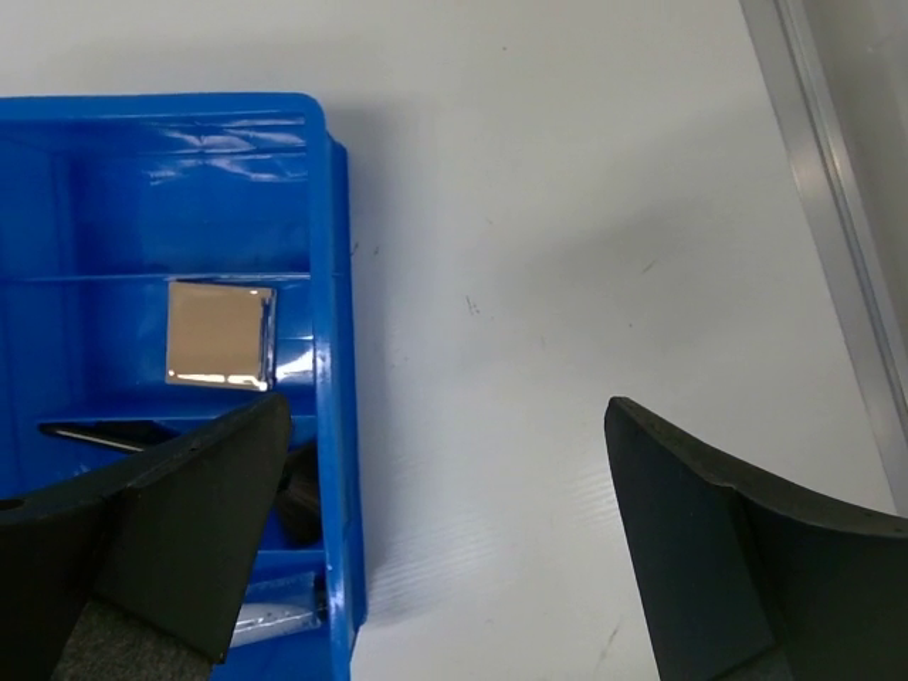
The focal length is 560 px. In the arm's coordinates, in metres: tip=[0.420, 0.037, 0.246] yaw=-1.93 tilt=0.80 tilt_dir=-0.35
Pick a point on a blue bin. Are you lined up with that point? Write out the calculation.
Blue bin: pixel (131, 195)
Spot straight below the gripper: (467, 341)
Gap right in the picture ≈ -0.223 m
Gap up in the picture ≈ 0.098 m
Picture right, in the arm's axes = (cos(yaw), sin(yaw)) = (cos(-1.93), sin(-1.93)) = (-0.352, -0.936)
Picture up, in the arm's axes = (-sin(yaw), cos(yaw)) = (0.936, -0.352)
Move = gap right * picture right + gap up * picture up = -0.223 * (-0.352, -0.936) + 0.098 * (0.936, -0.352) = (0.170, 0.174) m
New position = tip + move = (0.420, 0.037) + (0.170, 0.174) = (0.590, 0.211) m
Length of the move = sqrt(0.170^2 + 0.174^2) = 0.243 m
Lined up (within 0.02 m)? 0.243 >= 0.02, so no
